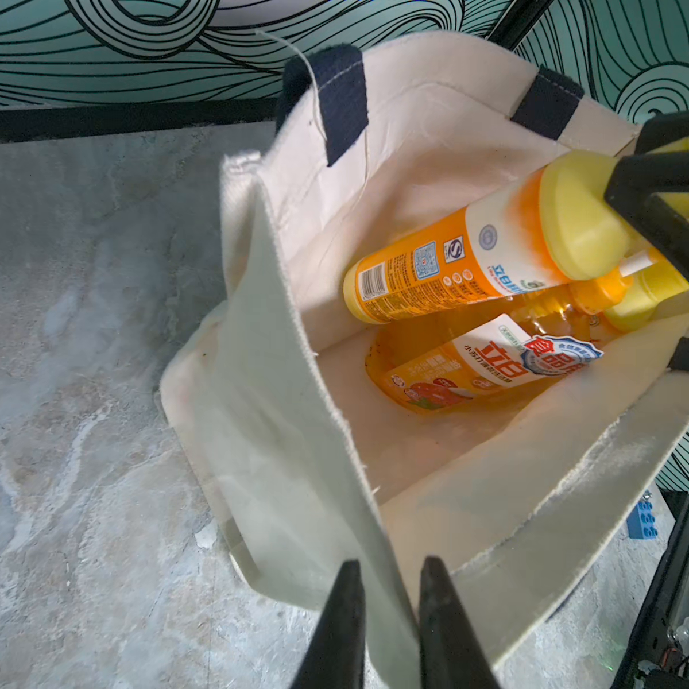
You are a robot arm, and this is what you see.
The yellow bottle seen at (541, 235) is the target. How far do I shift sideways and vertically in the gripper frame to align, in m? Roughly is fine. The gripper should go 0.07 meters right and 0.05 meters up.
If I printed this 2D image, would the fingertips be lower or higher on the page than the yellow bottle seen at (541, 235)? In the 2D image, the fingertips appear lower than the yellow bottle seen at (541, 235).
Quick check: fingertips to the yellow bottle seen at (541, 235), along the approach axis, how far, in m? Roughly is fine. I'd say 0.12 meters.
